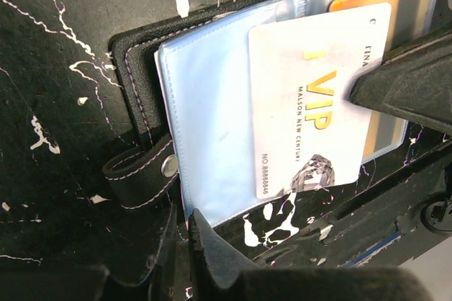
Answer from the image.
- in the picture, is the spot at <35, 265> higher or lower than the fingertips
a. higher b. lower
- b
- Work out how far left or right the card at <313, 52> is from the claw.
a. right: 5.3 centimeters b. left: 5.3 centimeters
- a
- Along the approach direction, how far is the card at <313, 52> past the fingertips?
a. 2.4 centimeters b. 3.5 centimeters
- b
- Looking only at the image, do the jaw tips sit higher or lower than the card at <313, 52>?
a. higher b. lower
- b
